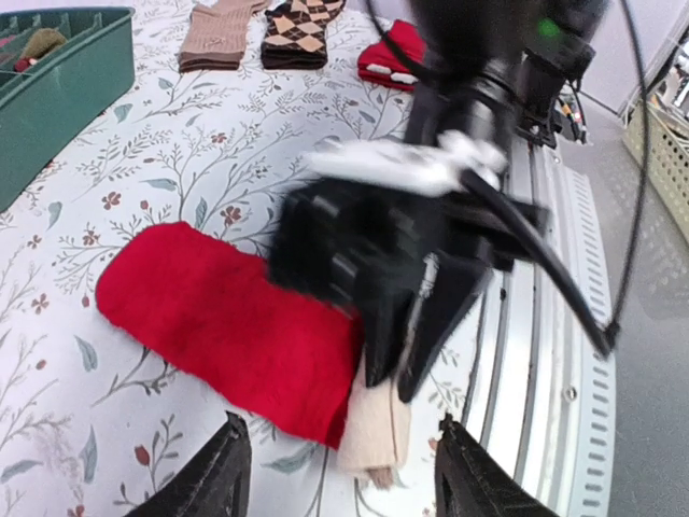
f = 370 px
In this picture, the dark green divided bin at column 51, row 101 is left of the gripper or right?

left

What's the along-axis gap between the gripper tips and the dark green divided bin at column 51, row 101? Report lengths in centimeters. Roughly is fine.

18

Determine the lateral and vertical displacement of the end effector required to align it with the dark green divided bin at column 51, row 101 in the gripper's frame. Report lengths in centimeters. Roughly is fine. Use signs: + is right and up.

(-23, 11)

